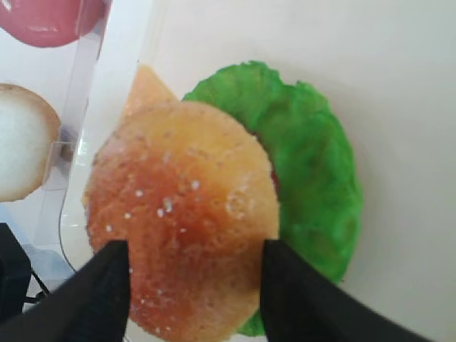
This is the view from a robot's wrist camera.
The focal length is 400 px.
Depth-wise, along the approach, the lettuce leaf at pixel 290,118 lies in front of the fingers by 5.6 cm.
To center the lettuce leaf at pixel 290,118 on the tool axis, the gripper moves 3.9 cm to the right and 3.3 cm up.
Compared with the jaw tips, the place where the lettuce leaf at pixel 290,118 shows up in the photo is higher.
